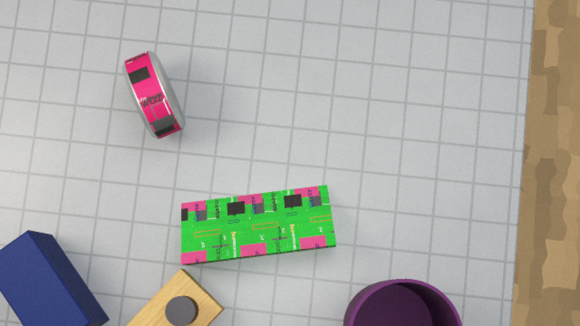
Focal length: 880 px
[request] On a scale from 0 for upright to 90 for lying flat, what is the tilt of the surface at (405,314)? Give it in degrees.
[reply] 90 degrees
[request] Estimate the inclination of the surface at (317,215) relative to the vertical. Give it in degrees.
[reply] 53 degrees
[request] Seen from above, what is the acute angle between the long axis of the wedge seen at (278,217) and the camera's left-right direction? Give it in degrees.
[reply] 7 degrees
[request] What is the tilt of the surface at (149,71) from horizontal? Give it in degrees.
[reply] 18 degrees
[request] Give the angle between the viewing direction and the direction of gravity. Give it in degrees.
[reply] 8 degrees
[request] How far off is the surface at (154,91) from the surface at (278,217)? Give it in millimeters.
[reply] 176 millimeters
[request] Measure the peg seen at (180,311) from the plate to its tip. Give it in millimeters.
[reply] 27 millimeters
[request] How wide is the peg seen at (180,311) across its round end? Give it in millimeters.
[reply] 29 millimeters
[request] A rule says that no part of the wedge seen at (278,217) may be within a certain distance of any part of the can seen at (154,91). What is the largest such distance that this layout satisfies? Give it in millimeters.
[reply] 72 millimeters
